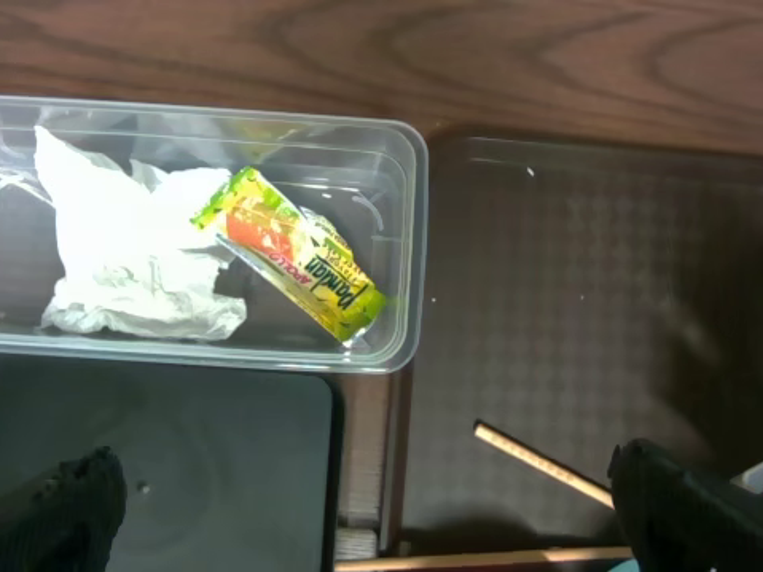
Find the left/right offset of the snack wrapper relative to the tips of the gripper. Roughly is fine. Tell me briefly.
5 cm to the left, roughly.
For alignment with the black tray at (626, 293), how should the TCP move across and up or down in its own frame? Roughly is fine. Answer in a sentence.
Move the gripper 19 cm to the right and 9 cm down.
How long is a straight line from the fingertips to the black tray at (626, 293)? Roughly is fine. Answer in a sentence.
That's about 33 cm.
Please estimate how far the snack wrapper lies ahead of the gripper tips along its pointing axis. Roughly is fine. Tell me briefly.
About 26 cm along the axis.
